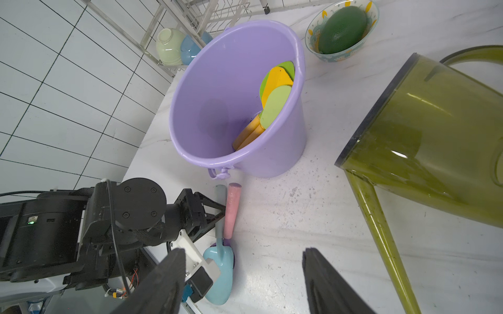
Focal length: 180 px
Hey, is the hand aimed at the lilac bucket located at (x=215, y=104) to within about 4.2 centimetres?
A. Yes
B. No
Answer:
B
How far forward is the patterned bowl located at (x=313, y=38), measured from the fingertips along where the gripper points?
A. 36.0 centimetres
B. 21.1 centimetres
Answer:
A
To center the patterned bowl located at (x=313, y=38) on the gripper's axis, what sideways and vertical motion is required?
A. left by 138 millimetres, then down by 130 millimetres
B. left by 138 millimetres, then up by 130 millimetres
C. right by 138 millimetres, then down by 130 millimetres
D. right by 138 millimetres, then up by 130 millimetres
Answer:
D
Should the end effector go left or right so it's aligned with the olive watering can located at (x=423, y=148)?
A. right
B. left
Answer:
A
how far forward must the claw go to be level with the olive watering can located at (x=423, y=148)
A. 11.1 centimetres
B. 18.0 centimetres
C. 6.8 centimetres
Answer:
A
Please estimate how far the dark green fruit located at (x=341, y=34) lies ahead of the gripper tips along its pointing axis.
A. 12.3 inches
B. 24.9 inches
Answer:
A
